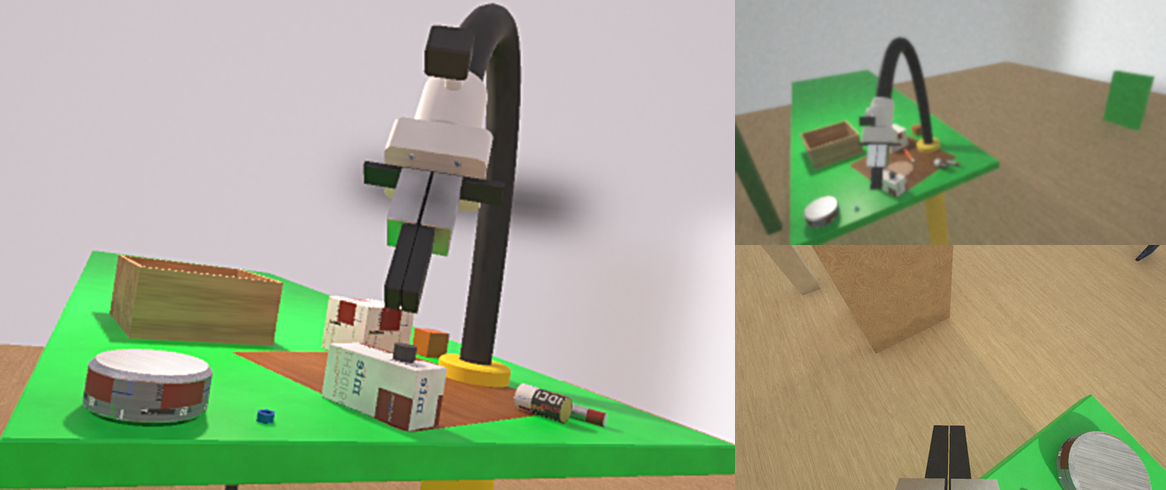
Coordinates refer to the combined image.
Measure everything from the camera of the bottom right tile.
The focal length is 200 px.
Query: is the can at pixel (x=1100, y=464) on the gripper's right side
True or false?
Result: True.
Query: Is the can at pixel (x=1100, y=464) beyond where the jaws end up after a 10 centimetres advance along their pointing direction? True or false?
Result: False.
